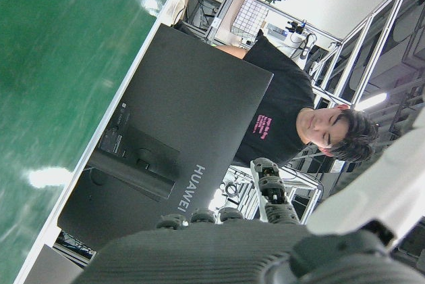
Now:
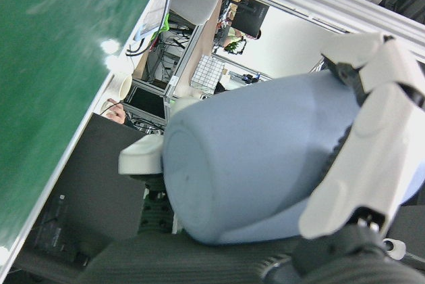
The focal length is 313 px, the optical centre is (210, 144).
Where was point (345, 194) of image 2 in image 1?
on the gripper
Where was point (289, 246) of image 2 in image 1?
on the gripper
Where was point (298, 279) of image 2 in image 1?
on the gripper
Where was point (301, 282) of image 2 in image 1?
on the gripper
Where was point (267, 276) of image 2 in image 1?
on the gripper
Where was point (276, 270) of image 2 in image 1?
on the gripper
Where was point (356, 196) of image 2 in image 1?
on the gripper
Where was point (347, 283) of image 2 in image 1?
on the gripper
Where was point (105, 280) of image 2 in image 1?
on the gripper
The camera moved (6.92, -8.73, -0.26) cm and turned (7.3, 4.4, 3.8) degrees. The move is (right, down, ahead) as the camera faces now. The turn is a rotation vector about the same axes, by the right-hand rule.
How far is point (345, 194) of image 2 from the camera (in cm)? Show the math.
In image 1: it moves with the camera, so can't triangulate
Depth by eye ≈ 7.0 cm
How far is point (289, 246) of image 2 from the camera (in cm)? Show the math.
In image 1: it moves with the camera, so can't triangulate
Depth by eye ≈ 9.4 cm
